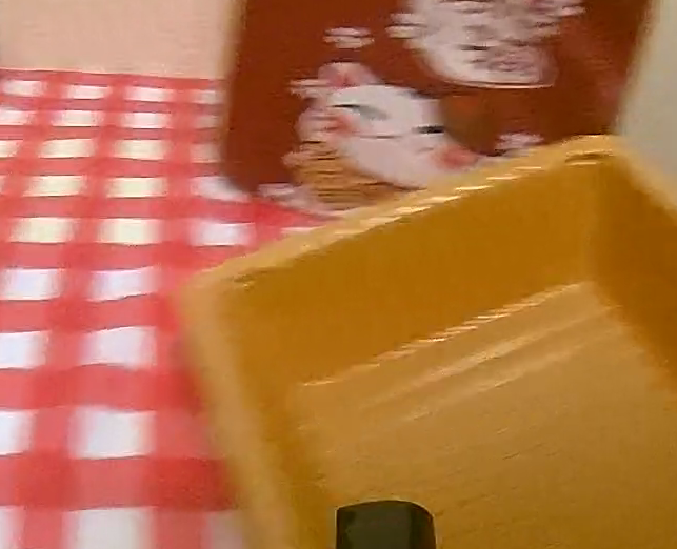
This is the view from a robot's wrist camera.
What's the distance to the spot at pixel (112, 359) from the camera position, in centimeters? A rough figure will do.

34 centimeters

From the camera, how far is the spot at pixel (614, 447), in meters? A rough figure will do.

0.29 meters

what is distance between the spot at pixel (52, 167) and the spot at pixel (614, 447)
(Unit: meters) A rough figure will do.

0.38 meters

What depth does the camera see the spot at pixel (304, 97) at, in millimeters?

447 millimeters

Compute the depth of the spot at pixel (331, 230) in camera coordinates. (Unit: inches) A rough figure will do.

13 inches

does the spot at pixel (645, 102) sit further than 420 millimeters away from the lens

yes

